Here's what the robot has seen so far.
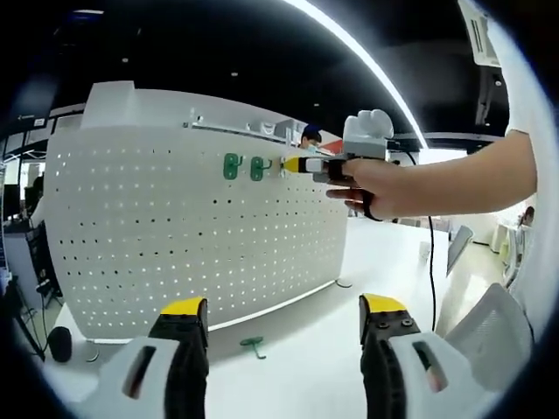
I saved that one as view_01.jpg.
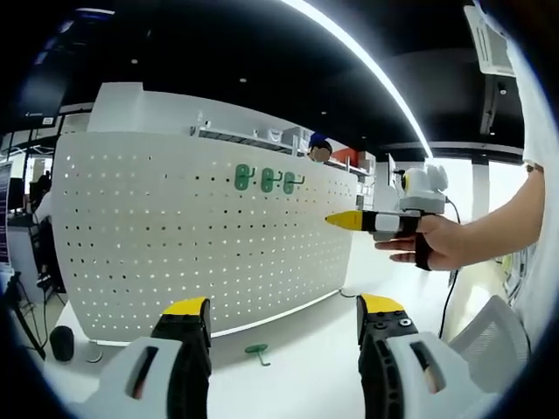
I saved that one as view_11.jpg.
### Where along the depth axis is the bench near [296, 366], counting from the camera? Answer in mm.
236

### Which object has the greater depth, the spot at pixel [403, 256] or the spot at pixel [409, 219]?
spot at pixel [403, 256]

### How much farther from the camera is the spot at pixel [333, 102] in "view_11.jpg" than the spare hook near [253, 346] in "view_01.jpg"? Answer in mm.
2429

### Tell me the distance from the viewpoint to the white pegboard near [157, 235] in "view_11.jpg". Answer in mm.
232

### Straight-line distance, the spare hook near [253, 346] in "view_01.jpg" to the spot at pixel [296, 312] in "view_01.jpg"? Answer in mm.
149

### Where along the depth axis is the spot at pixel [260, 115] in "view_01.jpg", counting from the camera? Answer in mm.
2975

